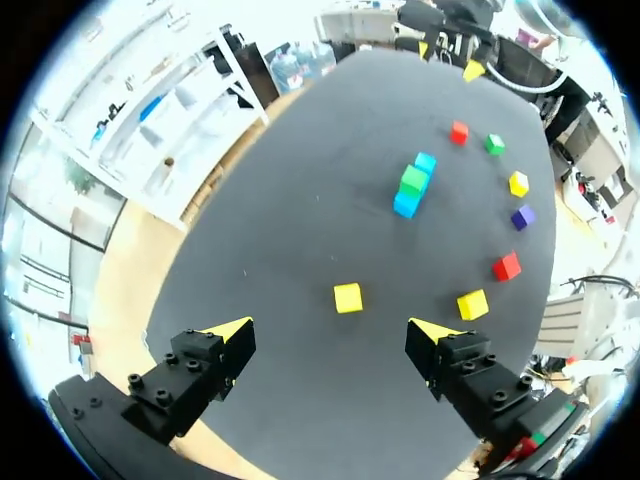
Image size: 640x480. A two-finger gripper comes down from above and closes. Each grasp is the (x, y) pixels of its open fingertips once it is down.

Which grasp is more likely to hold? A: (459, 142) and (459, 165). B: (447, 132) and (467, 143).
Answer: B

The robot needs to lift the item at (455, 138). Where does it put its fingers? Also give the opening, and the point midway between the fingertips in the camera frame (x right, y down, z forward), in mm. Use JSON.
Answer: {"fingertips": [[446, 132], [469, 141]], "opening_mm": 52, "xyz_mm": [257, -216, 324]}

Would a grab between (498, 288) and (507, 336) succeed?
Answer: No

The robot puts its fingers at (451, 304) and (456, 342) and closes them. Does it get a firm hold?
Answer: No

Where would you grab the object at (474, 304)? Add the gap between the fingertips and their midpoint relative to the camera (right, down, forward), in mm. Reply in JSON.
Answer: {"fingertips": [[451, 326], [484, 283]], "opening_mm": 80, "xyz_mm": [192, 83, 234]}

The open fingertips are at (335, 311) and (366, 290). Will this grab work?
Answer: Yes

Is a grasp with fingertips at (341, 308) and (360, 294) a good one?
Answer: No

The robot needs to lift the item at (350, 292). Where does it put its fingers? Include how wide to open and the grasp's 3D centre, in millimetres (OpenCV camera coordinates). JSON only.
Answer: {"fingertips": [[330, 301], [368, 296]], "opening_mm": 51, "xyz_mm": [26, 73, 272]}

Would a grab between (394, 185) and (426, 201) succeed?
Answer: Yes

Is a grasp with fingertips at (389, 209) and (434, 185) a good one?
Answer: Yes

